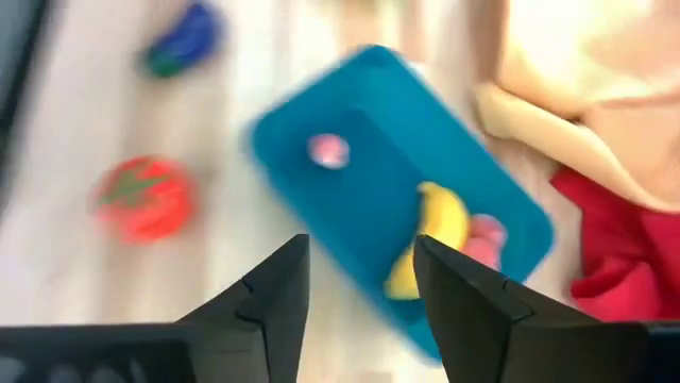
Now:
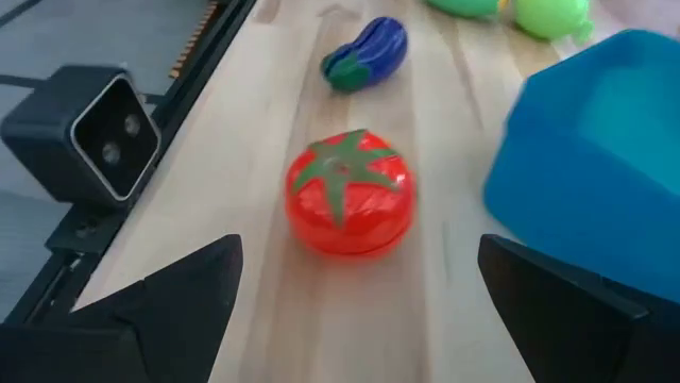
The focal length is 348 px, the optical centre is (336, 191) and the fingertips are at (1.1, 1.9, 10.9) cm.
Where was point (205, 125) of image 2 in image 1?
[48, 123]
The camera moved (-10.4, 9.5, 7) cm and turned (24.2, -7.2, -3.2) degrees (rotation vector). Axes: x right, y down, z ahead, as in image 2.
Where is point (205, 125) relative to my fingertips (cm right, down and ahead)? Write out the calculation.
Same point in image 1: (48, 123)
Lens distortion: small
Without the rotation = (48, 123) rotated by (-24.2, 7.2, 3.2) degrees = (115, 258)
Disparity in y = 258 − 125 = 133 px
Pixels from centre = 258 − 191 = 67 px
Depth = (focal length × move down − pixels from centre × move ahead) ÷ disparity = (348 × 9.5 − 67 × 7) ÷ 133 = (3306 − 469) ÷ 133 = 2837 ÷ 133 = 21.3 cm
Right of the camera = (x − centre x) × depth ÷ focal length = (205 − 336) × 21.3 ÷ 348 = -8.0 cm
Down from the camera = (y − centre y) × depth ÷ focal length = (125 − 191) × 21.3 ÷ 348 = -4.0 cm
Offset = (right, down, depth) − fingertips = (-8.0, -4.0, 21.3) − (1.1, 1.9, 10.9) = (-9.1, -5.9, 10.4) cm
Would closing now pinch that exact spot? no
